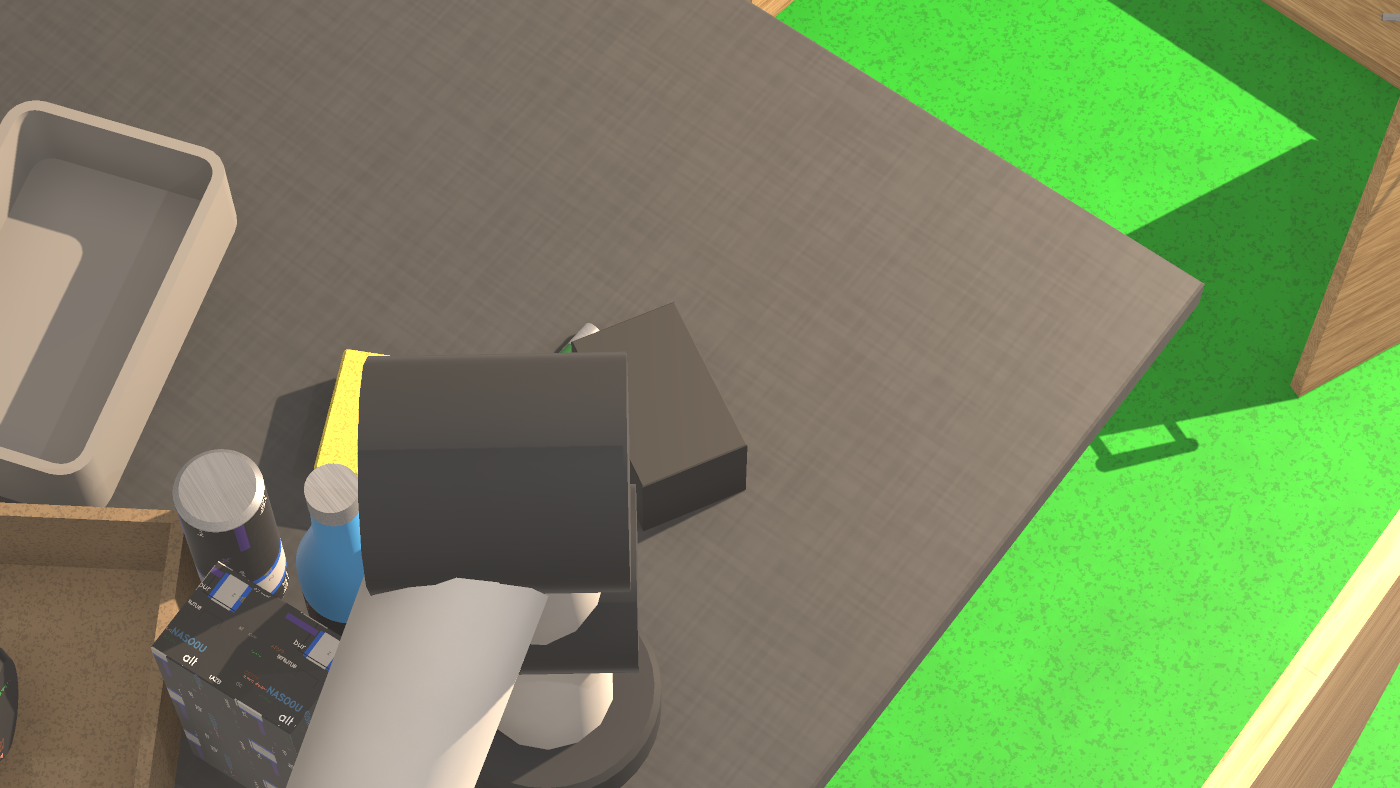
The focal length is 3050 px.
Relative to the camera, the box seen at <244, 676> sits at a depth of 1.7 m.
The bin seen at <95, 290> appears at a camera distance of 2.0 m.
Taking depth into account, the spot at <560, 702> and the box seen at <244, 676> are 0.2 m apart.
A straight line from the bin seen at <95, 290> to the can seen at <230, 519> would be 0.3 m long.
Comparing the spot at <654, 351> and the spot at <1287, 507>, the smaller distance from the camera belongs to the spot at <654, 351>.
